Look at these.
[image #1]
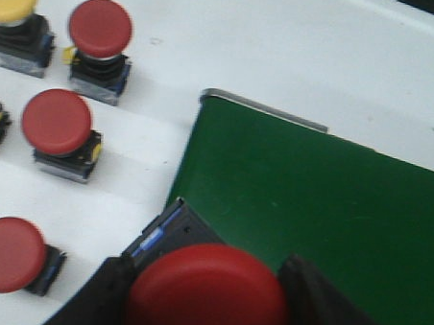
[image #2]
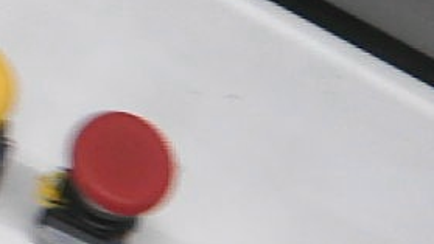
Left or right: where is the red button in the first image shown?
left
